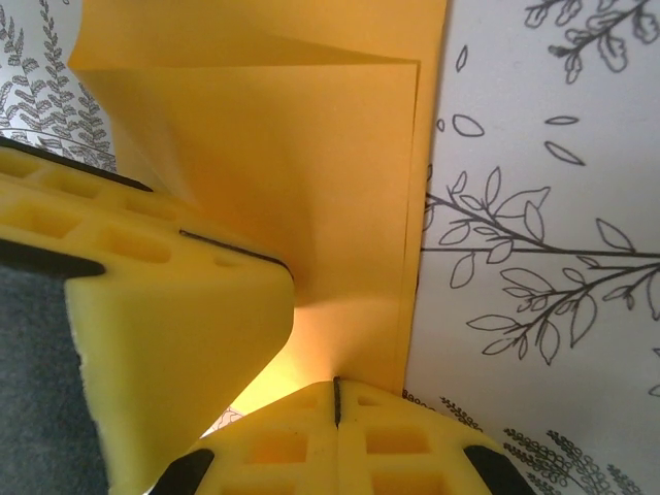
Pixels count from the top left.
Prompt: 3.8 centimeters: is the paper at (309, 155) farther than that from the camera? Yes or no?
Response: yes

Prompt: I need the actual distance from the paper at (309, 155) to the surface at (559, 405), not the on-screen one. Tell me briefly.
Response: ~6.1 centimeters

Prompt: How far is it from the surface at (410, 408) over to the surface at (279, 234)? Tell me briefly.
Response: About 4.3 centimeters.

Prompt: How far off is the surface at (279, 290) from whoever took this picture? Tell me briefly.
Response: It's 7.2 centimeters away.

